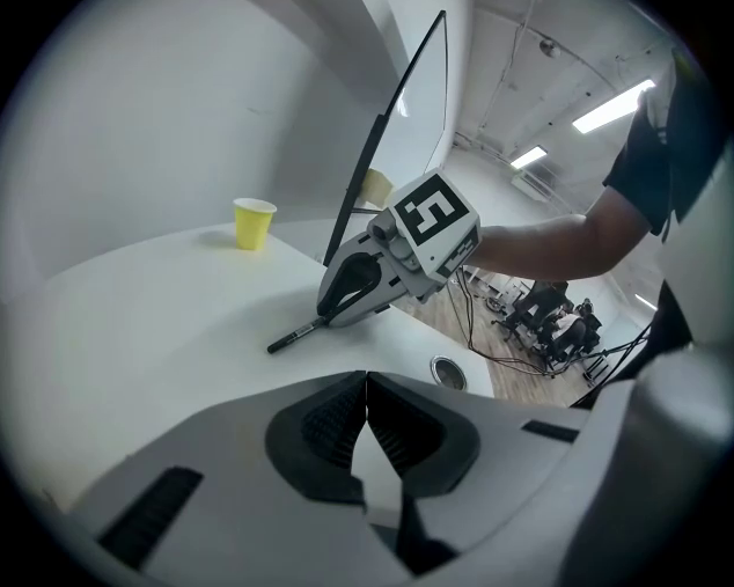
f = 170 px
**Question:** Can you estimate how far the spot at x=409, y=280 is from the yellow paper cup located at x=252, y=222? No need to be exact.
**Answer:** 10 inches.

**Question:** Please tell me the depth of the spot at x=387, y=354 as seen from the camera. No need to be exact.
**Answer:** 8 inches.

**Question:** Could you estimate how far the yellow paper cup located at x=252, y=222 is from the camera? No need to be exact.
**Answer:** 9 inches.

